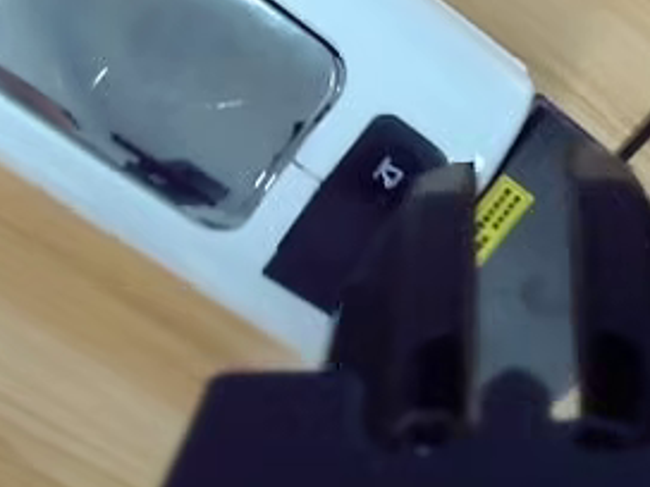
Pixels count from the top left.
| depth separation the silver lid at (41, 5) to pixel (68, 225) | 24.4 centimeters |
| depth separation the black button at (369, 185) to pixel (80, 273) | 24.9 centimeters |
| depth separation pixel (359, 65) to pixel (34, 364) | 26.3 centimeters |
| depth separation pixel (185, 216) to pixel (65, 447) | 25.8 centimeters |
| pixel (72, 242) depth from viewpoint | 40.9 centimeters |
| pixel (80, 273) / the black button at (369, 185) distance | 28.3 centimeters |
